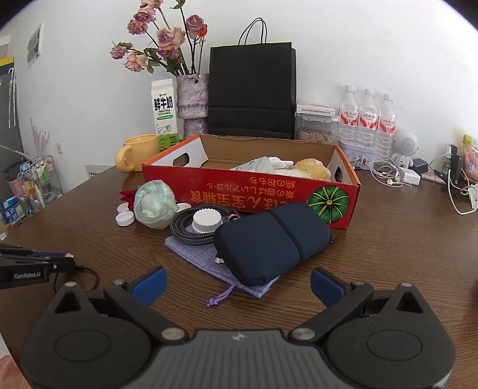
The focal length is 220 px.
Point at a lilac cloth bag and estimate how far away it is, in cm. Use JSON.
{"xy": [201, 257], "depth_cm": 24.6}
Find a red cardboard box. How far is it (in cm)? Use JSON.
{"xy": [229, 187], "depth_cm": 30.6}
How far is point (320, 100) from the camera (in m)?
0.591
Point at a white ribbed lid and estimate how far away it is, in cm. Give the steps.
Pixel: (206, 219)
Edges: (192, 222), (221, 218)
Apparent size = sqrt((221 - 192)^2 + (222 - 218)^2) = 29 px
Physical size ≈ 3.8 cm
Distance from the camera = focal length * physical size / apparent size = 220 * 3.8 / 29 = 28.8 cm
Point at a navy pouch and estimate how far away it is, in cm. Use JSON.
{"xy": [259, 246], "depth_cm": 20.8}
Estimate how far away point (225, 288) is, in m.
0.214
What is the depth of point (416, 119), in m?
0.487
